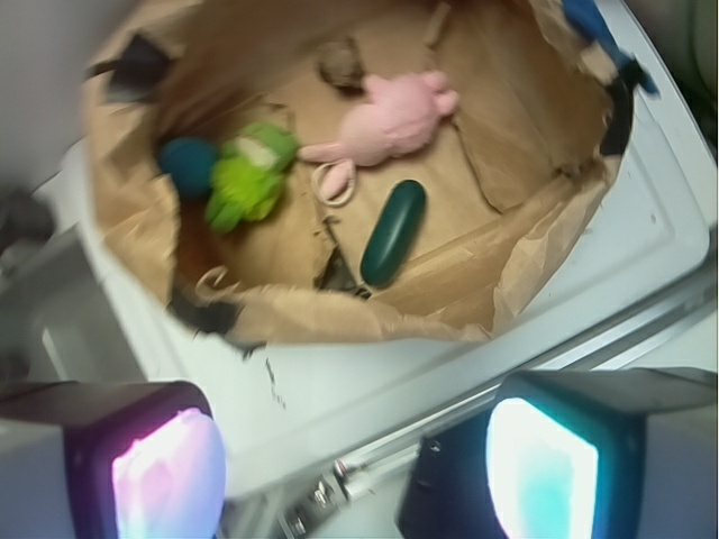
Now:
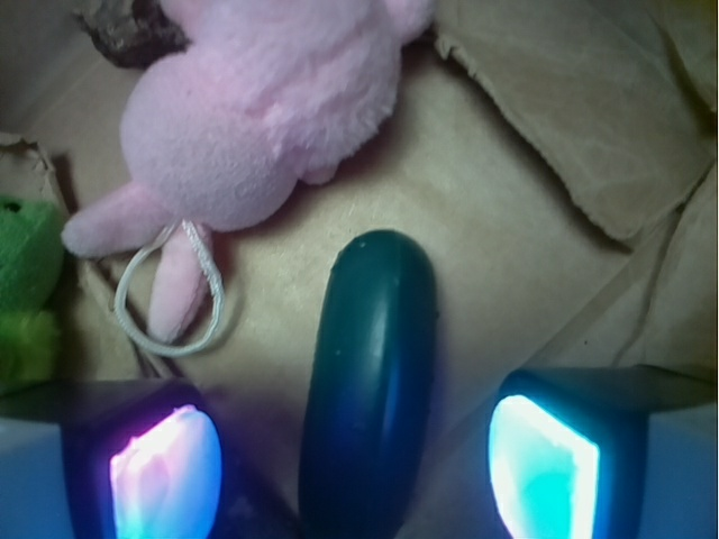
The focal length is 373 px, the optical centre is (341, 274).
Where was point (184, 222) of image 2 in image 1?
[348, 159]
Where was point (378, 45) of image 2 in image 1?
[429, 121]
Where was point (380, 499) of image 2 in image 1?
[389, 261]
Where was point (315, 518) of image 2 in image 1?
[366, 264]
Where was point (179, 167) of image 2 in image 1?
[358, 142]
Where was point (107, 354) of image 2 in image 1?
[297, 199]
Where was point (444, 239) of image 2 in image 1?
[434, 190]
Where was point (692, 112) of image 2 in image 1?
[550, 168]
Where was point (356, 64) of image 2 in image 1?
[420, 126]
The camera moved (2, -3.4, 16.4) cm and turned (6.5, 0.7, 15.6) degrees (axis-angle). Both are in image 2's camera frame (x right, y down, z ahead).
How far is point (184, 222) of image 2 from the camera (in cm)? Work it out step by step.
Same point in image 1: (348, 159)
Lens distortion: small
With the camera's turn undone = (348, 159) rotated by (-6.5, -0.7, -15.6) degrees = (319, 206)
Shift in x = 319 - 184 = 135 px
Pixels from centre = 319 - 341 = -22 px
Depth = (focal length * move right - pixels from centre * move ahead) / shift = (373 * 2 - (-22) * 16.4) / 135 = (746 - (-360.8)) / 135 = 1106.8 / 135 = 8.2 cm
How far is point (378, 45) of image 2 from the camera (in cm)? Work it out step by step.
Same point in image 1: (429, 121)
Lens distortion: too large to triangulate
Depth by eye ~ 6.9 cm
